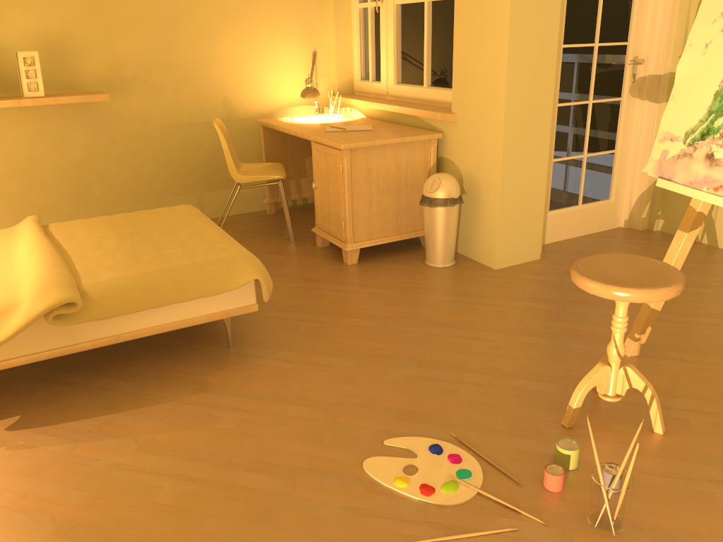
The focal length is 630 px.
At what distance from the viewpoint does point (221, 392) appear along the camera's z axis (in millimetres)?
2429

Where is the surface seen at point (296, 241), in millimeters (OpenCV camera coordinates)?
(-433, -201, 4192)

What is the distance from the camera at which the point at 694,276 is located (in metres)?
3.43

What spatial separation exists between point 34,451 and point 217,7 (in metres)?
3.30

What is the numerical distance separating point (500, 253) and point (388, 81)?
1.64m

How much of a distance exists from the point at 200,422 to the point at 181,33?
304cm

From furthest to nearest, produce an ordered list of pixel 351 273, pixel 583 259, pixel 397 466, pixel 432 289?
pixel 351 273 > pixel 432 289 > pixel 583 259 > pixel 397 466

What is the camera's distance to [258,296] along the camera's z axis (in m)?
3.32

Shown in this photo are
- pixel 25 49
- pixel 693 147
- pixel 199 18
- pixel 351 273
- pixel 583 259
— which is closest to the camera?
pixel 583 259

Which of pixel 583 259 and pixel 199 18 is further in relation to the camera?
pixel 199 18

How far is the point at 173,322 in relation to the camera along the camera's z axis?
2.55m

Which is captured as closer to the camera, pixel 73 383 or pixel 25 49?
pixel 73 383

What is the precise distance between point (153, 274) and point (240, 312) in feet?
1.33

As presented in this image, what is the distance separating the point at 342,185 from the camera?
359cm

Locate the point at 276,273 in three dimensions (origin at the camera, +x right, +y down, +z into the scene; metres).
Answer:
(-0.49, 0.01, 3.63)

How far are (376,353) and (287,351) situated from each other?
1.28 feet

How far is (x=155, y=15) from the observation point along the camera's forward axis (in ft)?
13.7

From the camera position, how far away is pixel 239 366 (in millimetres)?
2612

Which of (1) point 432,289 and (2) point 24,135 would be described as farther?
(2) point 24,135

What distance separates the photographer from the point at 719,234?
3.84m

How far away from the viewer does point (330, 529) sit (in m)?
1.74

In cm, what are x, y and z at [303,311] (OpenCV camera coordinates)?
(-29, 20, 312)

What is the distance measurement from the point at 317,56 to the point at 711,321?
3.30 meters
